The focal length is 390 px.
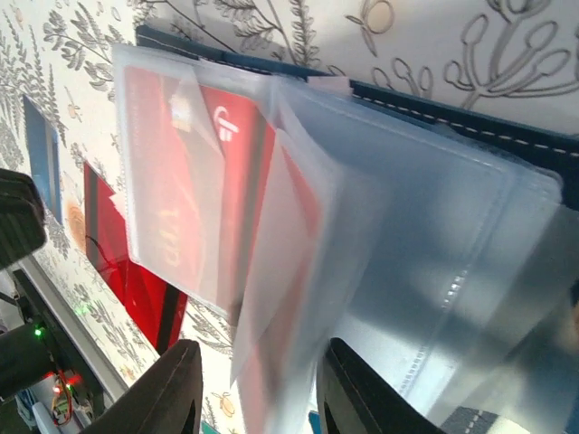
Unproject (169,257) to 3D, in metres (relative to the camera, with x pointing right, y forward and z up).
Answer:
(-0.050, 0.158, -0.017)

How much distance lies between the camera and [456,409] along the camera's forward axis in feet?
0.331

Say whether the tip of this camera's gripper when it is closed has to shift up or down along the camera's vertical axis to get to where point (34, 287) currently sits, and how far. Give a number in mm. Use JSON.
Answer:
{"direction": "down", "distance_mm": 43}

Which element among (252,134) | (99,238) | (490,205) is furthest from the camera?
(99,238)

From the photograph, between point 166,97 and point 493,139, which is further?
point 166,97

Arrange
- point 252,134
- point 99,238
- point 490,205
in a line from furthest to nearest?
point 99,238, point 252,134, point 490,205

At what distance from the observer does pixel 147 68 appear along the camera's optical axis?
123 mm

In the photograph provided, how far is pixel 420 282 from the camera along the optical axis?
0.289ft

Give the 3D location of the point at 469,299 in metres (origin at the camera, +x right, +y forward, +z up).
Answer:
(0.038, 0.085, -0.018)

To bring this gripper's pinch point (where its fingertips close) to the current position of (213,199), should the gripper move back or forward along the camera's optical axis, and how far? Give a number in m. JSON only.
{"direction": "forward", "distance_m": 0.037}

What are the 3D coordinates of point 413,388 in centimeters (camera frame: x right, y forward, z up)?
(3.1, 10.0, -4.3)

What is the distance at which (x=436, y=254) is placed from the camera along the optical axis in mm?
84

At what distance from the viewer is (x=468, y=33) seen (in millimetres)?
81

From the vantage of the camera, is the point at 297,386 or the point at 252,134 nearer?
the point at 297,386

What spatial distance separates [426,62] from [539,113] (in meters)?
0.024

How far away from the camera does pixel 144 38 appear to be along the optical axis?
0.486 ft

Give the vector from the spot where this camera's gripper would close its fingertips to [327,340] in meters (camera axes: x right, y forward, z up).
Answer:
(0.014, -0.009, 0.008)

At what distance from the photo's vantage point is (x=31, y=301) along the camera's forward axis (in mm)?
406

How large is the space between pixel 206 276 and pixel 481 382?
0.098m

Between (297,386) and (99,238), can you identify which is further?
(99,238)

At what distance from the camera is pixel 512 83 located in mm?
79

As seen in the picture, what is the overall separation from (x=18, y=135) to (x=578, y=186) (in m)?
0.353

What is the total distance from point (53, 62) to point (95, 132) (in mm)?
52

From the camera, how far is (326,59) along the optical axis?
102mm

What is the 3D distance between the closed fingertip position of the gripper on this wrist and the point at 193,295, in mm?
75

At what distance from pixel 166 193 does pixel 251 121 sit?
5.2cm

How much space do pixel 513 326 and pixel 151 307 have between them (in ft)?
0.629
